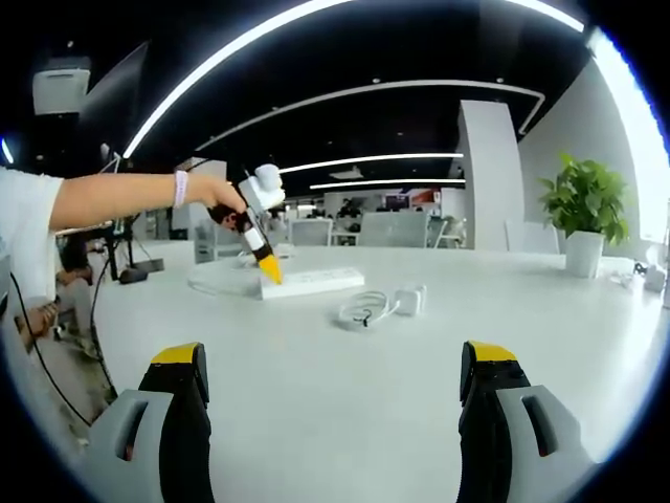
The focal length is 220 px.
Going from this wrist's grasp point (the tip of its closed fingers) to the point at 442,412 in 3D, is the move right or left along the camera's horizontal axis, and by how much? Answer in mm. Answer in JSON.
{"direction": "right", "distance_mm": 63}

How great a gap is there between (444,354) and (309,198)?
207.93 inches

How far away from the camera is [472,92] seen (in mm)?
1806

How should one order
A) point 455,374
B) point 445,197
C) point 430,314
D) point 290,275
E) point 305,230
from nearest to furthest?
1. point 455,374
2. point 430,314
3. point 290,275
4. point 305,230
5. point 445,197

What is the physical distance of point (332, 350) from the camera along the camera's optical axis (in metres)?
0.207

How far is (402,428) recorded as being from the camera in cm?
10.2

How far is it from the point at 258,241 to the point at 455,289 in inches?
14.38

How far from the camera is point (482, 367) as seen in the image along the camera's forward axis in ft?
0.226

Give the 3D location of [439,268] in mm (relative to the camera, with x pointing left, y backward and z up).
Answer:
(-293, -566, -48)

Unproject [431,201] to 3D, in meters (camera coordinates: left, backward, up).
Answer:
(-2.127, -4.383, 1.072)

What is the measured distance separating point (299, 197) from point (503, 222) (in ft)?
14.374

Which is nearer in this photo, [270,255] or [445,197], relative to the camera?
[270,255]

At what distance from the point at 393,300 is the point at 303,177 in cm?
543.6

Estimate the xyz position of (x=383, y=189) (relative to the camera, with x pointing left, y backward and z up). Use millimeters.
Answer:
(-1129, -4759, 1395)

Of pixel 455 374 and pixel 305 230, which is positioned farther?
pixel 305 230

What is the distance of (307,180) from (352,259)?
519.8 centimetres

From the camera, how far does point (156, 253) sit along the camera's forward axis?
1570 millimetres

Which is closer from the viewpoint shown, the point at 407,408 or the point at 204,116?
the point at 407,408

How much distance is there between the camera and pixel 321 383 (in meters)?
0.156

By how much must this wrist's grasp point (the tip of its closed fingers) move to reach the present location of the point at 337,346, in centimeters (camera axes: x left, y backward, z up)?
(0.7, -8.7, -4.3)

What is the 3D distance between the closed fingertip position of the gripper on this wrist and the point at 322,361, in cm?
8.0

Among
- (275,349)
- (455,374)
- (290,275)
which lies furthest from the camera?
(290,275)

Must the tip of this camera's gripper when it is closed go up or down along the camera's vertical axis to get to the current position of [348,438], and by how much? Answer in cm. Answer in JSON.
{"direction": "down", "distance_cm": 5.8}

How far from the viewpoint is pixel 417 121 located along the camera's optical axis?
2.850 m

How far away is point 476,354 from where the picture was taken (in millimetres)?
79

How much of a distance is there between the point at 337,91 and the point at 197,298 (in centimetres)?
288.3

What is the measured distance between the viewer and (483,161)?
2.020 meters
